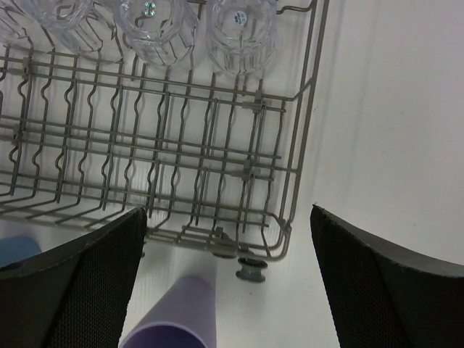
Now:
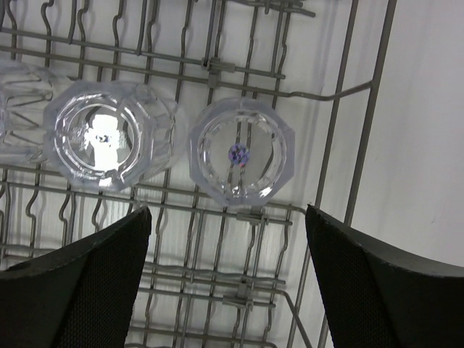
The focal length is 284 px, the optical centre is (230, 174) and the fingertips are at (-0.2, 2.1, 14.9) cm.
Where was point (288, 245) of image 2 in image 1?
[283, 129]
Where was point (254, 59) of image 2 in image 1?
out of view
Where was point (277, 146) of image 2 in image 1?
[264, 11]
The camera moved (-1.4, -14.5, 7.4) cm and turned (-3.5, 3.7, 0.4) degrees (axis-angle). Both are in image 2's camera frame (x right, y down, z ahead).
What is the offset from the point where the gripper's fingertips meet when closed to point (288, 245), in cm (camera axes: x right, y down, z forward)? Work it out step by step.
In image 1: (283, 129)
Lens distortion: small
With the camera's turn undone = (283, 129) rotated by (3.5, -3.7, -0.4) degrees = (264, 111)
Disparity in y = 111 - 245 = -134 px
Pixels from centre = 111 - 174 = -63 px
Depth = (focal length * move down - pixels from centre * move ahead) / disparity = (284 * (-14.5) - (-63) * 7.4) / (-134) = (-4118 - (-466.2)) / (-134) = -3651.8 / (-134) = 27.3 cm
Right of the camera = (x - centre x) * depth / focal length = (288 - 230) * 27.3 / 284 = 5.6 cm
Down from the camera = (y - centre y) * depth / focal length = (245 - 174) * 27.3 / 284 = 6.8 cm
From the fingertips = (right, down, depth) - fingertips = (5.6, 6.8, 27.3) - (-0.2, 2.1, 14.9) = (5.8, 4.7, 12.4) cm
Between the fingers? no
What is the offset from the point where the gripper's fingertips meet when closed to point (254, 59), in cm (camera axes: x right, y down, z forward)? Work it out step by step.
In image 1: out of view, so can't triangulate
Depth by eye ~ 25.1 cm
Right of the camera = (x - centre x) * depth / focal length = (254 - 230) * 25.1 / 284 = 2.1 cm
Down from the camera = (y - centre y) * depth / focal length = (59 - 174) * 25.1 / 284 = -10.2 cm
From the fingertips = (right, down, depth) - fingertips = (2.1, -10.2, 25.1) - (-0.2, 2.1, 14.9) = (2.3, -12.3, 10.2) cm
Between the fingers? no
